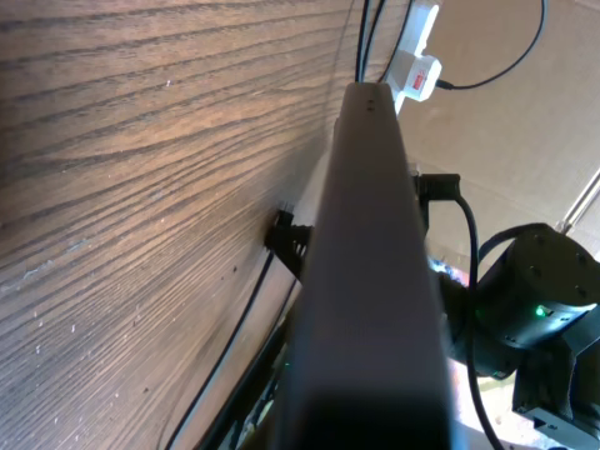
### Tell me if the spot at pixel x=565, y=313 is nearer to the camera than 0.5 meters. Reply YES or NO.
YES.

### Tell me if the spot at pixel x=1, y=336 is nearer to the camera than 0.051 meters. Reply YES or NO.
NO.

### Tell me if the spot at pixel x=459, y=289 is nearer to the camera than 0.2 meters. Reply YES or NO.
NO.

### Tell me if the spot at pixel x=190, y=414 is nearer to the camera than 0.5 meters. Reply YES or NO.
YES.

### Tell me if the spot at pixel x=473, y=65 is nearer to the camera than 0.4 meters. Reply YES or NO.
NO.

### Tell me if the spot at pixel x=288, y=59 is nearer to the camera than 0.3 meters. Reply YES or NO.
YES.

